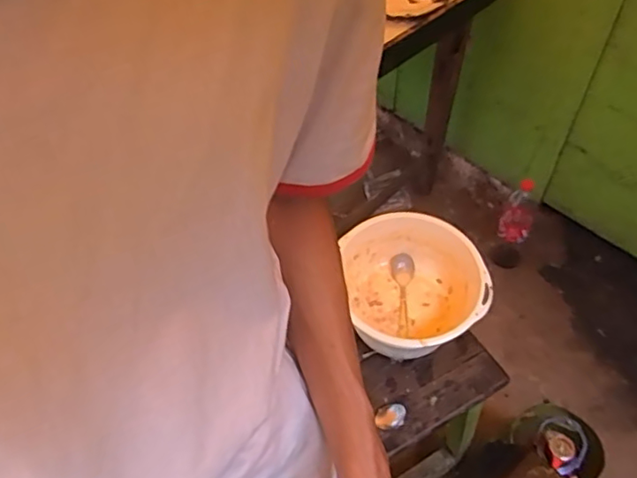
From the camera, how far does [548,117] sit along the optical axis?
1484 mm

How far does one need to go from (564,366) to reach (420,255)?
741 millimetres

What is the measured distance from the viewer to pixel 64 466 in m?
0.266

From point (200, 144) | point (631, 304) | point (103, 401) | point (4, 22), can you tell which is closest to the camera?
point (4, 22)

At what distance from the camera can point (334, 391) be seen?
1.427 ft

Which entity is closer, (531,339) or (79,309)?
(79,309)

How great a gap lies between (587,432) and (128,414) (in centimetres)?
107.4

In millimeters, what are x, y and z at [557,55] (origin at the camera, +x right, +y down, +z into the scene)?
(567, -435, 1352)

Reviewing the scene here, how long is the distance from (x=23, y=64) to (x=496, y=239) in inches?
66.45

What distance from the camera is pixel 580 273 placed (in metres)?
1.598

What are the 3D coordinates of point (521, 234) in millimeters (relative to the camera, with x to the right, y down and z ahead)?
(566, -12, 1589)

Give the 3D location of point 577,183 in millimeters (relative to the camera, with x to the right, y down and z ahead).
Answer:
(708, -152, 1559)

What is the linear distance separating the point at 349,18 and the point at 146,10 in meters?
0.124

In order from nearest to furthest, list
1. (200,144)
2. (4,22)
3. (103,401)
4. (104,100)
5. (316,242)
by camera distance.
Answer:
(4,22), (104,100), (200,144), (103,401), (316,242)

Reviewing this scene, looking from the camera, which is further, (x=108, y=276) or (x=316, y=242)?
(x=316, y=242)

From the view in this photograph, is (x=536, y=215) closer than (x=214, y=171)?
No

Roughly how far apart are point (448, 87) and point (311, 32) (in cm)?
133.6

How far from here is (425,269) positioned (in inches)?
40.69

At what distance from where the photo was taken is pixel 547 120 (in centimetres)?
149.3

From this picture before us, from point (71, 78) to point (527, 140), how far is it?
5.064ft

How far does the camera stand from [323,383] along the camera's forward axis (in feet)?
1.447

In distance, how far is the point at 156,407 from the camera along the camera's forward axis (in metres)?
0.312

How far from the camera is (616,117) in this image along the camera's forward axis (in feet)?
4.643
